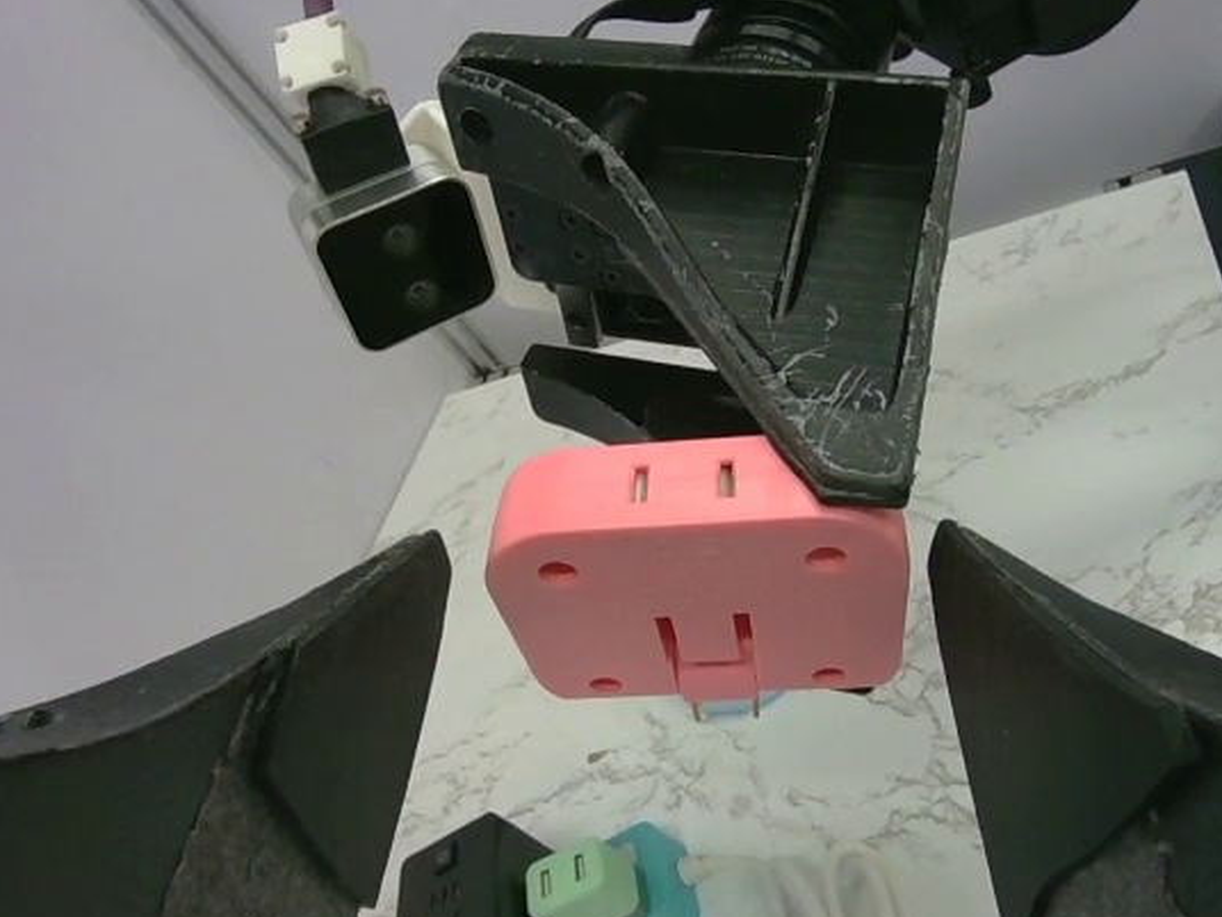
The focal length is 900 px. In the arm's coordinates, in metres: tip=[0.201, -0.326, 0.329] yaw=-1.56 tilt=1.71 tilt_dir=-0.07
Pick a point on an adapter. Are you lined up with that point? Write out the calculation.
Adapter: pixel (696, 587)
Where the gripper would land if lowered vertically: (687, 553)
Error right in the picture ≈ 0.005 m
Error up in the picture ≈ -0.013 m
Picture right, in the arm's axes = (cos(yaw), sin(yaw)) = (cos(-1.56), sin(-1.56)) = (0.011, -1.000)
Picture up, in the arm's axes = (-sin(yaw), cos(yaw)) = (1.000, 0.011)
Move = error right × picture right + error up × picture up = 0.005 × (0.011, -1.000) + (-0.013) × (1.000, 0.011) = (-0.013, -0.005) m
New position = tip + move = (0.201, -0.326) + (-0.013, -0.005) = (0.188, -0.331) m
Length of the move = √((-0.013)² + (-0.005)²) = 0.014 m
Lined up (within 0.02 m)? 0.014 < 0.02, so yes
